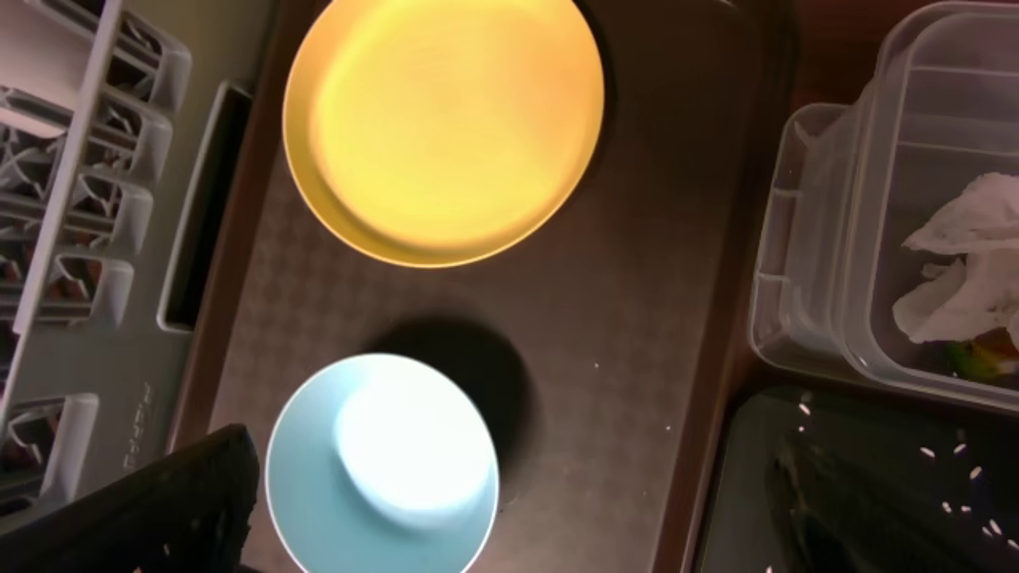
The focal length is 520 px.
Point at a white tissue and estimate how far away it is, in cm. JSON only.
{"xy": [960, 304], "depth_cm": 22.3}
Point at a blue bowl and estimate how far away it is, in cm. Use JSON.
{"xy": [341, 538], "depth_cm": 26.5}
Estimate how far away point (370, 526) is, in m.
0.278
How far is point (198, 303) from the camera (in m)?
0.313
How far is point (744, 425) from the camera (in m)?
0.258
